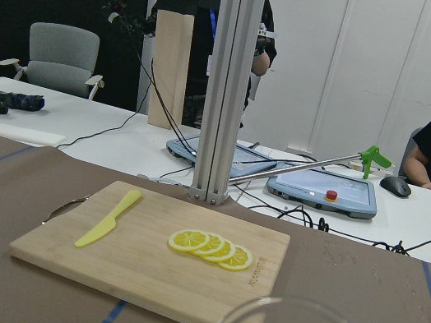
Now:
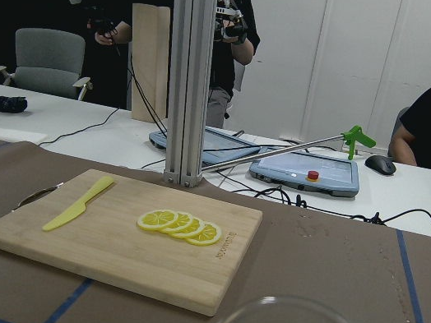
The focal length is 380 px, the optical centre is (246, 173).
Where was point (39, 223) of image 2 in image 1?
[72, 238]
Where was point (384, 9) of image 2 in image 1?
[401, 27]
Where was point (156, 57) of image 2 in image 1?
[177, 65]
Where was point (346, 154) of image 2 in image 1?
[361, 173]
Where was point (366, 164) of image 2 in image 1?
[381, 185]
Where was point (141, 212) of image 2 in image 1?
[171, 231]
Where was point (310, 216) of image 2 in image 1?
[336, 242]
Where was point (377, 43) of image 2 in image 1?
[392, 61]
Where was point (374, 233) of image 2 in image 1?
[401, 264]
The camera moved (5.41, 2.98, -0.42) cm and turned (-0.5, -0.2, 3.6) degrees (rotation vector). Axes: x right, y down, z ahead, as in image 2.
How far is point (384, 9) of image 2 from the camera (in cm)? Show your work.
Same point in image 1: (401, 27)
Lens distortion: small
Corrected for the turn = (401, 27) rotated by (0.5, 0.2, -3.6) degrees = (393, 13)
Disparity in x = 393 - 384 = 9 px, too small to triangulate
Estimated depth: about 223.8 cm
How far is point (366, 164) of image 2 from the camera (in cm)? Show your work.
Same point in image 1: (381, 185)
Lens distortion: small
Corrected for the turn = (381, 185) rotated by (0.5, 0.2, -3.6) degrees = (383, 173)
Disparity in x = 383 - 366 = 17 px
Pixels from centre = 383 - 246 = 137 px
Depth = (focal length * move right - pixels from centre * move ahead) / disparity = (380 * 5.41 - 137 * (-0.42)) / 17 = (2055.8 - (-57.54)) / 17 = 2113.34 / 17 = 124.3 cm
